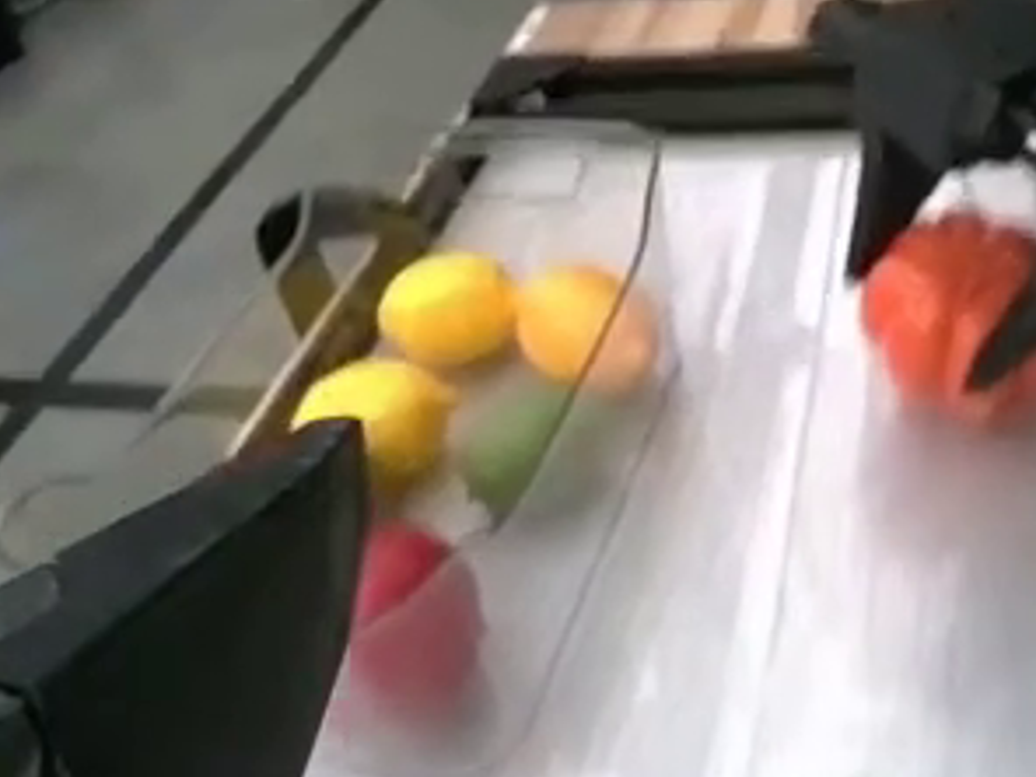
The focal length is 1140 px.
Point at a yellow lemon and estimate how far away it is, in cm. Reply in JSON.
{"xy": [446, 302], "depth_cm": 52.2}
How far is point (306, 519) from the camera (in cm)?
9.1
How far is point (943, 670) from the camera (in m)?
0.39
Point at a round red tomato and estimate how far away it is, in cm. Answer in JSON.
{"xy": [953, 271], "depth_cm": 41.7}
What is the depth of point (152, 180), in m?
2.59
